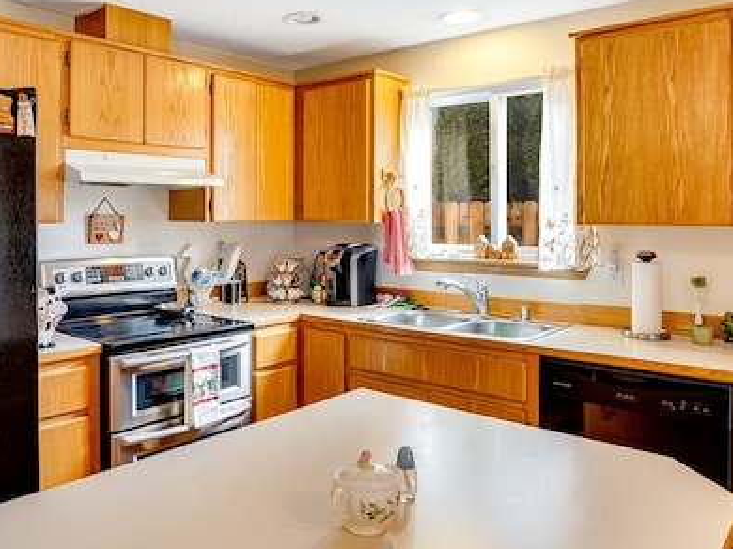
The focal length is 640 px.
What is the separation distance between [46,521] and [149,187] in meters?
2.42

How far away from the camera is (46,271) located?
277 cm

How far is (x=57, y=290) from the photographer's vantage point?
9.14ft

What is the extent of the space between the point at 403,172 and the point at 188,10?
145 centimetres

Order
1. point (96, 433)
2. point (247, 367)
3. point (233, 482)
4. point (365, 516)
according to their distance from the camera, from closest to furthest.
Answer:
1. point (365, 516)
2. point (233, 482)
3. point (96, 433)
4. point (247, 367)

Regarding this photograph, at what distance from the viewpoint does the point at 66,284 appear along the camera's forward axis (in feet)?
9.34

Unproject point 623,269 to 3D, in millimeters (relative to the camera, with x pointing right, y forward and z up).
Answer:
(1141, 3088, 33)

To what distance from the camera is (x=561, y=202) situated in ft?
10.4

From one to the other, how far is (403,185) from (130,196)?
1492 mm

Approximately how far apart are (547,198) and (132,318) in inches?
83.0

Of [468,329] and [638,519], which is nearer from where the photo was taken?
[638,519]

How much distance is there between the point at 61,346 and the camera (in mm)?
2392

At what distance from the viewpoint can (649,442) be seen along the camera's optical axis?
8.15 ft

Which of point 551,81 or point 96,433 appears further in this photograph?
point 551,81

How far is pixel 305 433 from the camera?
5.24 feet

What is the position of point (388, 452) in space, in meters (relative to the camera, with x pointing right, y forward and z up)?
(0.04, 1.50, -0.39)

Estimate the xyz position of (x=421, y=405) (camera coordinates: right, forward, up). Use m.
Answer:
(0.15, 1.90, -0.37)

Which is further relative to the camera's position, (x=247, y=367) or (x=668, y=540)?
(x=247, y=367)

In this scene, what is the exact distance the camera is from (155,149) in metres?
2.91

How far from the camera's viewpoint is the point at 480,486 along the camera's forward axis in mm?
1342

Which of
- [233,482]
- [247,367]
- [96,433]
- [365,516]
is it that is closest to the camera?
[365,516]

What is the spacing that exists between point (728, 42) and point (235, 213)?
2.26m

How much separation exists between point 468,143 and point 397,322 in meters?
1.04
